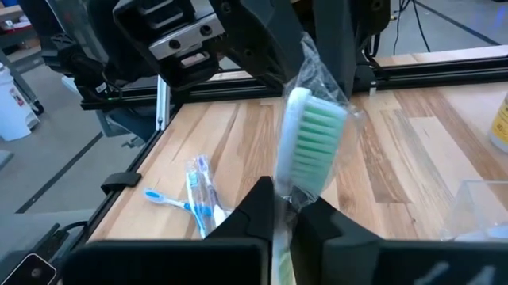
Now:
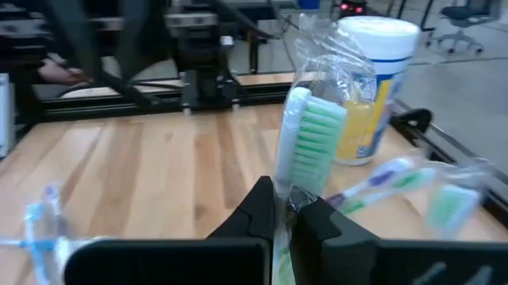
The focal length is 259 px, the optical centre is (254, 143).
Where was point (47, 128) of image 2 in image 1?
[191, 108]
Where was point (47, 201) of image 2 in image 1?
[200, 172]
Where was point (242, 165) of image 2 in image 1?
[389, 156]
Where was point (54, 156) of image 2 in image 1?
[199, 132]
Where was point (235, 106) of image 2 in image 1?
[372, 90]
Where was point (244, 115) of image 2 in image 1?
[384, 100]
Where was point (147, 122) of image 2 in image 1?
[277, 104]
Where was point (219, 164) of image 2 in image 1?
[361, 152]
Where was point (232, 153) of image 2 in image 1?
[375, 142]
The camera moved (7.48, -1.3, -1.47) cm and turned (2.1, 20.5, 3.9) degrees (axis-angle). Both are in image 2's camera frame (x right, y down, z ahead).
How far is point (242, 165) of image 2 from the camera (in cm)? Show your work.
Match in image 1: (389, 156)
Lens distortion: small
Without the rotation = (389, 156) rotated by (-2.1, -20.5, -3.9) degrees = (287, 158)
Disparity in x = 287 - 242 = 45 px
Pixels from centre = 287 - 254 = 33 px
Depth = (focal length × move right - pixels from centre × move ahead) / disparity = (259 × 7.48 - 33 × (-1.47)) / 45 = (1937.32 - (-48.51)) / 45 = 1985.83 / 45 = 44.1 cm
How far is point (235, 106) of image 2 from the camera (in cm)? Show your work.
Match in image 1: (372, 90)
Lens distortion: small
Without the rotation = (372, 90) rotated by (-2.1, -20.5, -3.9) degrees = (269, 100)
Disparity in x = 269 - 235 = 34 px
Pixels from centre = 269 - 254 = 15 px
Depth = (focal length × move right - pixels from centre × move ahead) / disparity = (259 × 7.48 - 15 × (-1.47)) / 34 = (1937.32 - (-22.05)) / 34 = 1959.37 / 34 = 57.6 cm
